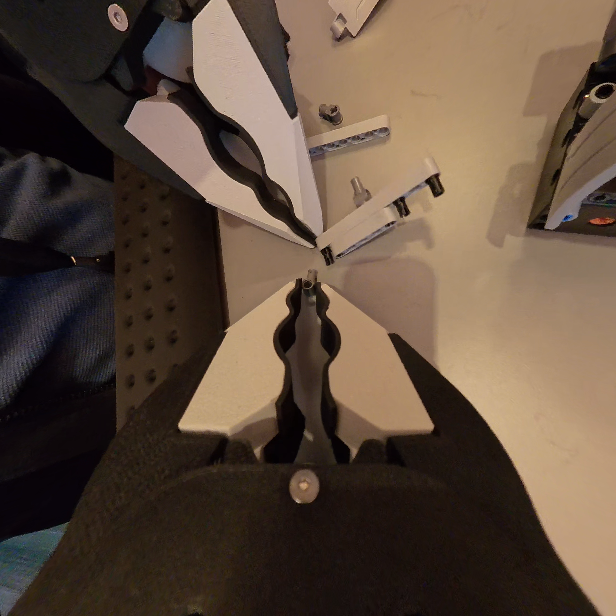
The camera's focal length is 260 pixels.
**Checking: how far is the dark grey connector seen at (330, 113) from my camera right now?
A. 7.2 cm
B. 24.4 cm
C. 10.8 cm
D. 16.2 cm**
D. 16.2 cm

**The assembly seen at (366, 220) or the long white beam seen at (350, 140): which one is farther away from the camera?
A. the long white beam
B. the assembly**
A. the long white beam

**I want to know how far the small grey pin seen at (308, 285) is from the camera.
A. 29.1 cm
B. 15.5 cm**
B. 15.5 cm

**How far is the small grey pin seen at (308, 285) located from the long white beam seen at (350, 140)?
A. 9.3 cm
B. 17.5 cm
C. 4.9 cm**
A. 9.3 cm

